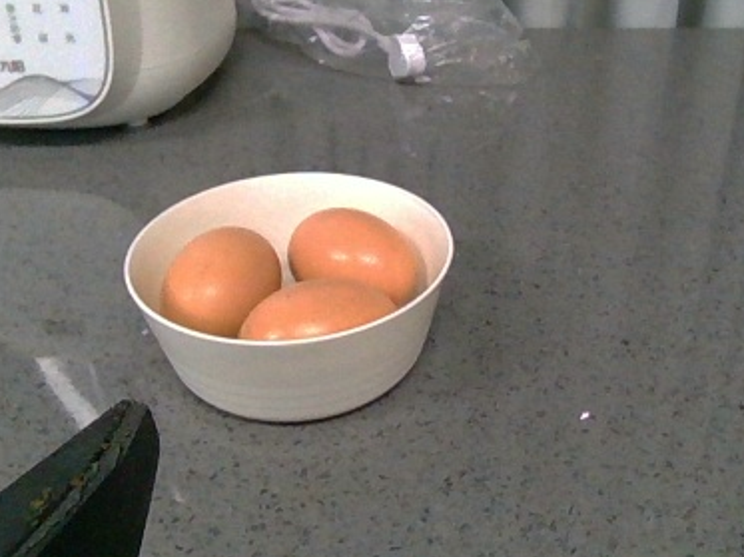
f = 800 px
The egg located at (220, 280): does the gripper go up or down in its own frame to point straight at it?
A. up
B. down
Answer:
B
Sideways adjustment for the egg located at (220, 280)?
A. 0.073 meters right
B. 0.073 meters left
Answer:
B
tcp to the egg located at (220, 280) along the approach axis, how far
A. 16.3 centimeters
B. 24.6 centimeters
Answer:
A
